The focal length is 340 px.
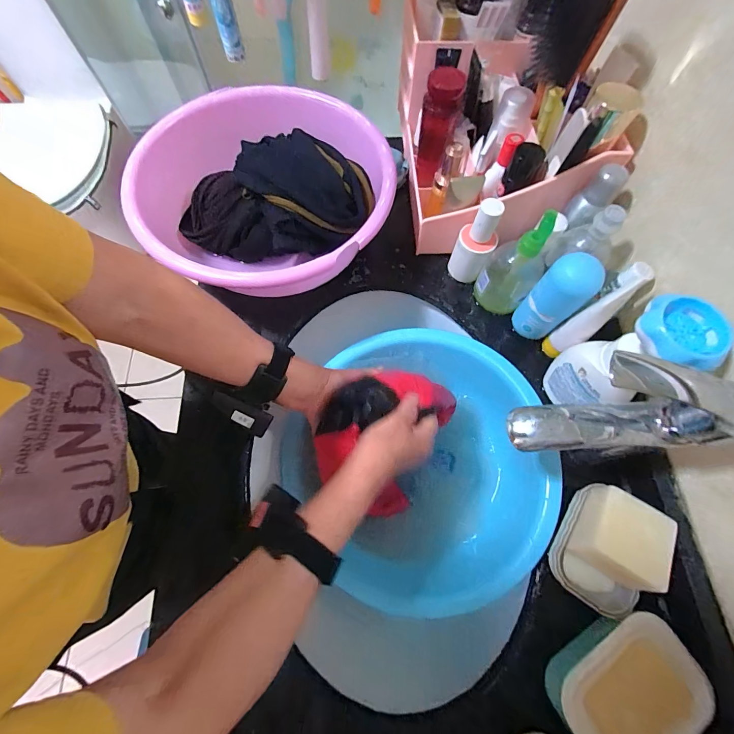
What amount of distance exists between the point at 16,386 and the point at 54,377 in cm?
1.8

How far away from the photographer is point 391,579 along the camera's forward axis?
0.396m

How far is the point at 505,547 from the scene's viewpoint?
0.407m

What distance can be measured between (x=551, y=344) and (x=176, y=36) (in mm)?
1648

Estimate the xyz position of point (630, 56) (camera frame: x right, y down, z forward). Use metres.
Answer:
(0.287, -0.338, 0.371)

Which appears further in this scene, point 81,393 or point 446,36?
point 446,36

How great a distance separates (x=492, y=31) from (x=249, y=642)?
687 mm

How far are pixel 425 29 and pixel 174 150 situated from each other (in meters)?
0.414

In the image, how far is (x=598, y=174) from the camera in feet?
1.251

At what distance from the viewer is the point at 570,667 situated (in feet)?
1.061

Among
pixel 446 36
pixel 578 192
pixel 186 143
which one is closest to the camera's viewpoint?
pixel 578 192

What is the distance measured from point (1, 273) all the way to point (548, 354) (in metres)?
0.528

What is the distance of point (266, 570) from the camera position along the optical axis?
258 millimetres

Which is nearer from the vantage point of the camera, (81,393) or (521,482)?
(81,393)

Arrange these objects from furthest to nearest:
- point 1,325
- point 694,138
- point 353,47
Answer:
point 353,47 > point 694,138 > point 1,325

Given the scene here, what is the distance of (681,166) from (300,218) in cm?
40.9

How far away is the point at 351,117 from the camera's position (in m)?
0.476

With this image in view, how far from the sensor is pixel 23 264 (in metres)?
0.201

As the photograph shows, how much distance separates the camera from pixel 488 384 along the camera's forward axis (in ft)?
1.591

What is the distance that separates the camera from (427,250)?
50.4 cm

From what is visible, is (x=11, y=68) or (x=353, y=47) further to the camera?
(x=11, y=68)

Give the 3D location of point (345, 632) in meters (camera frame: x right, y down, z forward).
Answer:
(-0.023, 0.286, 0.366)

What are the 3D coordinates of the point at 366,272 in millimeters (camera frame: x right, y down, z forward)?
(-1, -140, 505)
